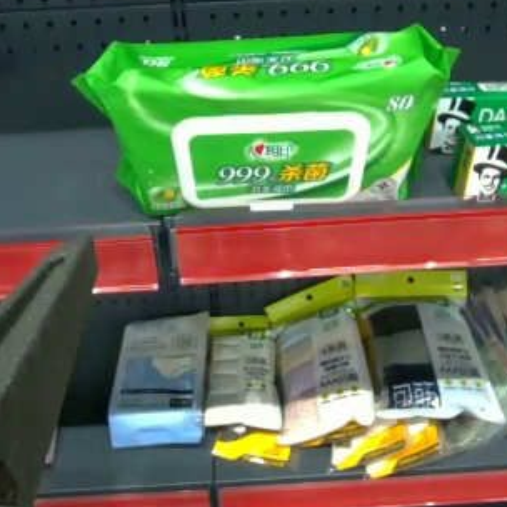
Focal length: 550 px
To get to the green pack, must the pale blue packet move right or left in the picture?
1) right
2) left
1
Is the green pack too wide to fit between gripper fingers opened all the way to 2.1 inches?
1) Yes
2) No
1
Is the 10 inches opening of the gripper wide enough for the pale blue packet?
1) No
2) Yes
2
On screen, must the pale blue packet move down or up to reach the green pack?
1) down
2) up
2
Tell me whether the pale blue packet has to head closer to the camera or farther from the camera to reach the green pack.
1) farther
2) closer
2
